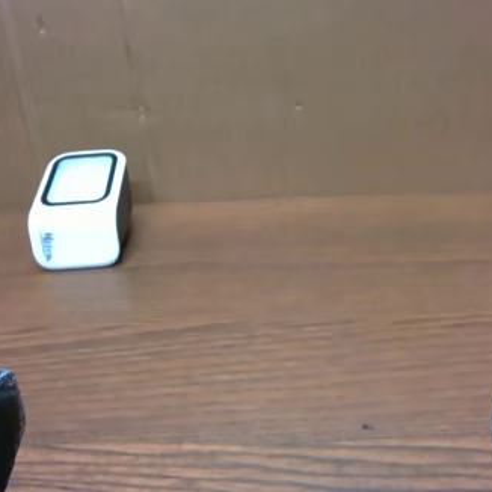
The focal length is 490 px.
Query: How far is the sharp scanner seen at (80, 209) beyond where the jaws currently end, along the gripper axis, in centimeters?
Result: about 37.8 cm
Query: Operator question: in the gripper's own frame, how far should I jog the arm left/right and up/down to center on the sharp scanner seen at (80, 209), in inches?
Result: 7.0 in left and 4.9 in down
